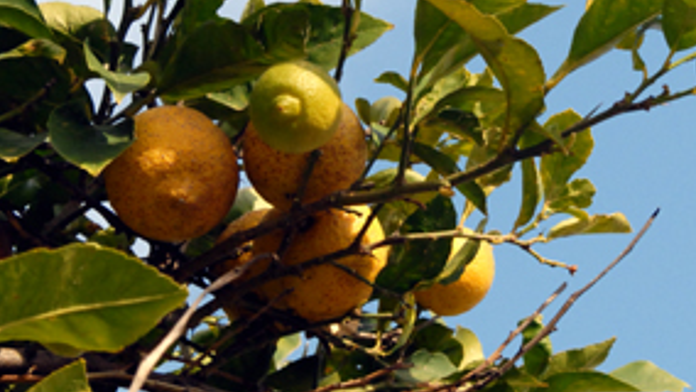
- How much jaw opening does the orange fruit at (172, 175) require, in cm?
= 7.0
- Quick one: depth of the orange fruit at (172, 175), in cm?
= 79.5
